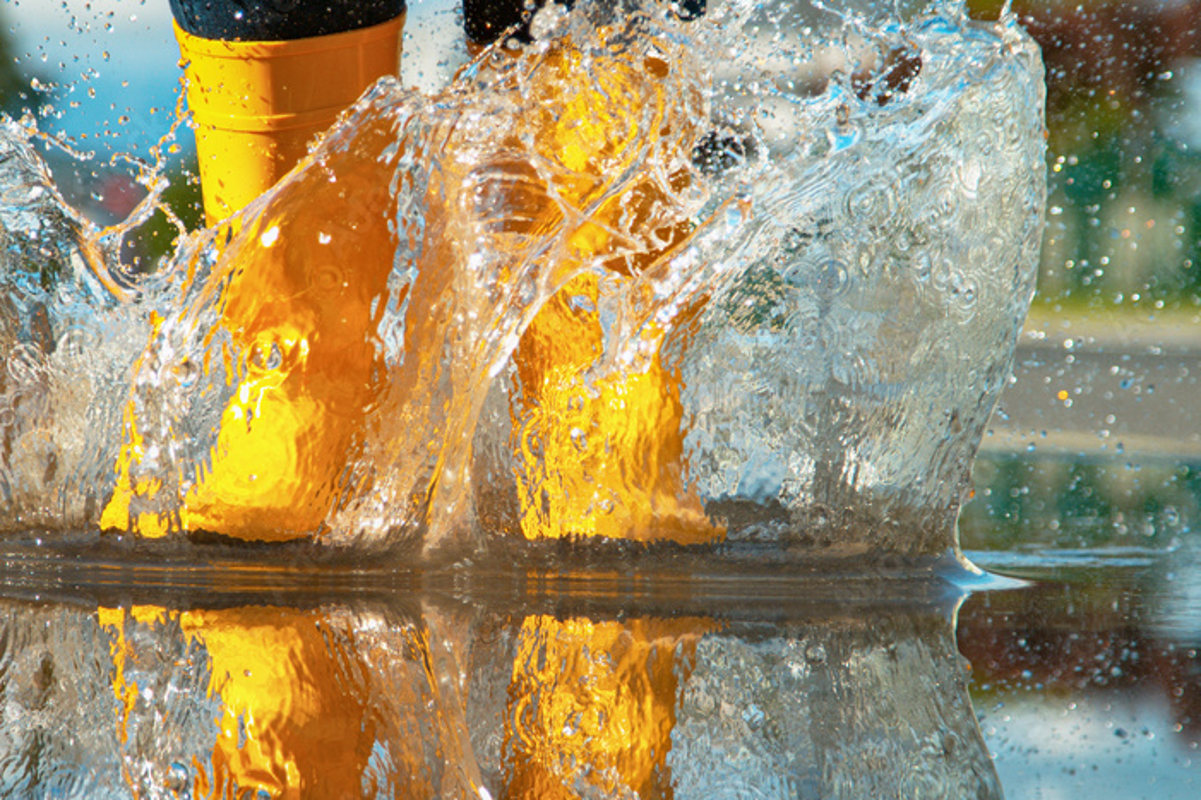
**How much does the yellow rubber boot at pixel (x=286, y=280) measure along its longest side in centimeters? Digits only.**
28.0

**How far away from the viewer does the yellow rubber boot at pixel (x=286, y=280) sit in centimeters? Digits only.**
81.7

